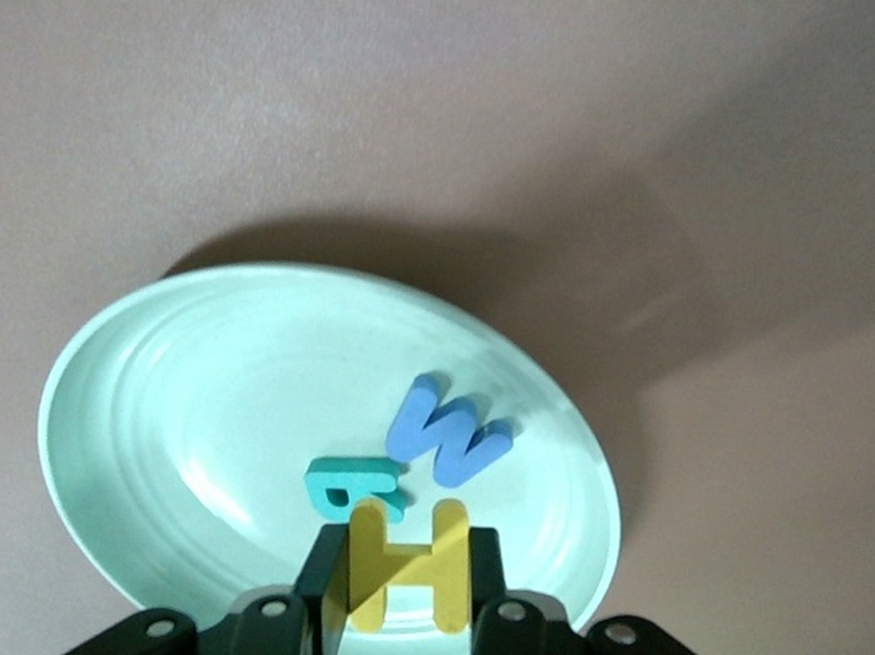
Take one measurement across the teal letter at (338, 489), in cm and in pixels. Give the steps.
True span: about 3.5 cm
Endpoints: (305, 489), (401, 489)
Apparent span = 401 - 305 = 96 px
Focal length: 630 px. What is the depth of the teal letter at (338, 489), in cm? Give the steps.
Depth = focal length * true span / apparent span = 630 * 3.5 / 96 = 23.0 cm
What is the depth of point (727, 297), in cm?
18.0
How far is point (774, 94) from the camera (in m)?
0.151
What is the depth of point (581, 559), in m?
0.218
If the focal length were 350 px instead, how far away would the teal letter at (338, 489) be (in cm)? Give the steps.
Depth = focal length * true span / apparent span = 350 * 3.5 / 96 = 12.8 cm
